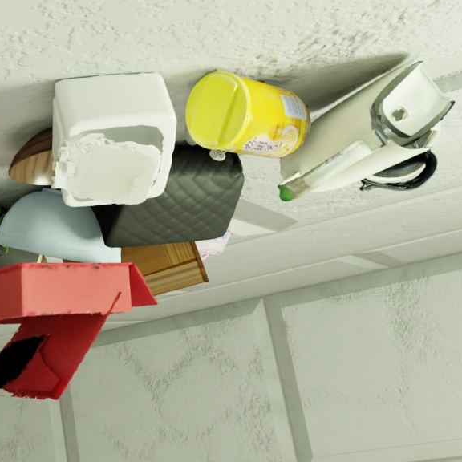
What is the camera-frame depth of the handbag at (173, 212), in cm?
82.0
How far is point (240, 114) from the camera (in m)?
0.624
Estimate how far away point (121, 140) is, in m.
0.553
